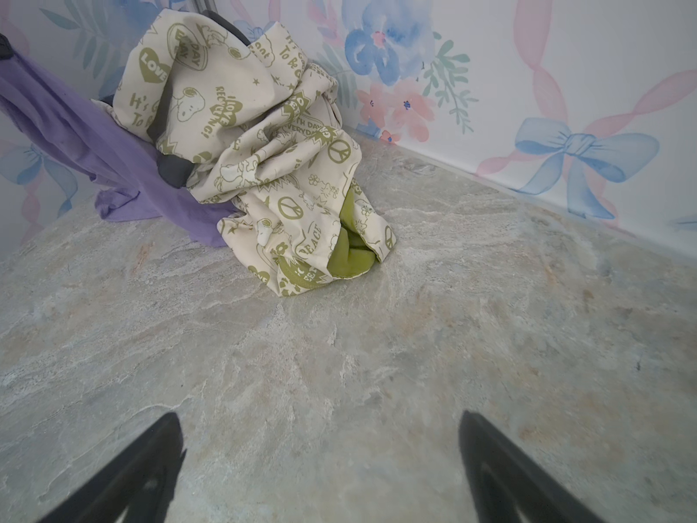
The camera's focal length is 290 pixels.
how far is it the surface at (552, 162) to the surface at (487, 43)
roughly 17.5 centimetres

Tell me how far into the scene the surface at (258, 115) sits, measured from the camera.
roughly 33.4 centimetres

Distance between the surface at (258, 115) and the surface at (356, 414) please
roughly 33.4 centimetres

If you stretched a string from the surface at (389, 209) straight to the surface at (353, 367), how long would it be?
roughly 22.8 centimetres

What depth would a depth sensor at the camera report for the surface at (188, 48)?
roughly 30.2 centimetres

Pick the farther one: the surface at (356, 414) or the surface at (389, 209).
the surface at (389, 209)

